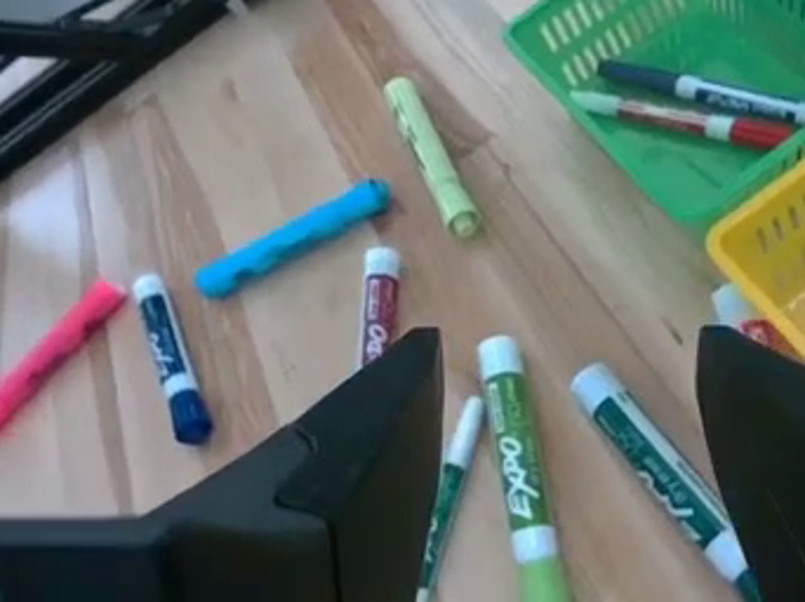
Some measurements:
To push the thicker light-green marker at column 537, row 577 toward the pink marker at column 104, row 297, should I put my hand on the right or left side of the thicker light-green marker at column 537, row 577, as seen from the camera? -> right
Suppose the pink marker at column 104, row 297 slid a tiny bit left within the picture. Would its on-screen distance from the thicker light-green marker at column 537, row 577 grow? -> yes
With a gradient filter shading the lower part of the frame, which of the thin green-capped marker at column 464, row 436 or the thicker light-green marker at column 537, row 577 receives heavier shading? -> the thicker light-green marker
